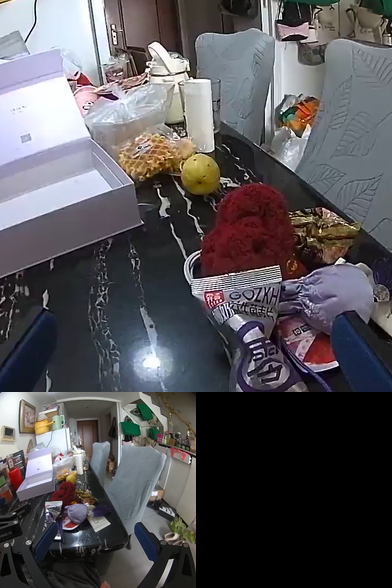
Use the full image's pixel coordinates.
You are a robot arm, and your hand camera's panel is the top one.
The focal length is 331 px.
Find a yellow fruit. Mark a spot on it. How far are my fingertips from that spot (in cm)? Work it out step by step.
Where the fingertips would meet: pixel (188, 300), depth ≈ 13.1 cm
Yellow fruit: pixel (200, 172), depth ≈ 42.7 cm
Forward = object depth − fingertip depth = 42.7 − 13.1 = 29.6 cm
Right of the fingertips ≈ 1.4 cm
Down from the fingertips ≈ -8.9 cm
Straight-line distance = √(forward² + right² + down²) = √(29.6² + 1.4² + (-8.9)²) = 30.9 cm
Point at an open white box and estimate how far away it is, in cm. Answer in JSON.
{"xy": [46, 195], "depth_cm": 50.0}
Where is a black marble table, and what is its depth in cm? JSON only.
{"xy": [94, 323], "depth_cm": 28.1}
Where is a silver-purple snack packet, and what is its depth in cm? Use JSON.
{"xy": [259, 345], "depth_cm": 19.3}
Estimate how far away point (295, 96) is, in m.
2.14
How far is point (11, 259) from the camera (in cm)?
33.9
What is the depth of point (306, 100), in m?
2.13
